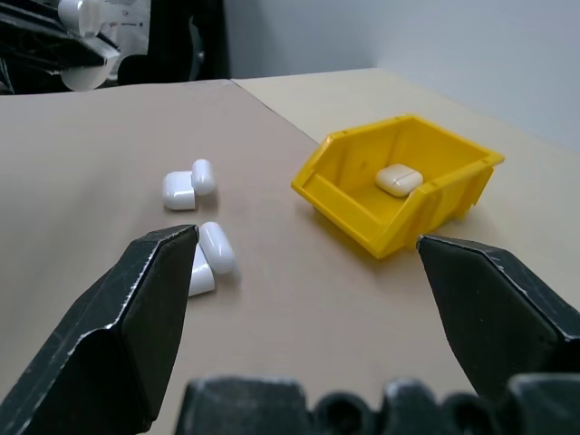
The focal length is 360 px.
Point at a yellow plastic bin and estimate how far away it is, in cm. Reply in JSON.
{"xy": [351, 201], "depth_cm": 29.9}
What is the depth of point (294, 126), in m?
0.546
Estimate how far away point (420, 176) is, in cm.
40.2
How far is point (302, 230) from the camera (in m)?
0.340
